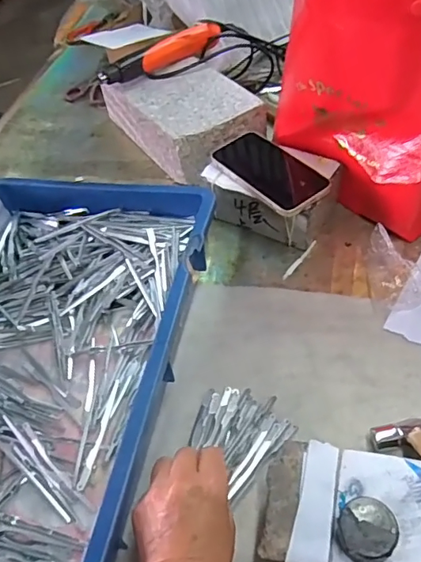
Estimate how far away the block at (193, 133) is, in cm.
73.6
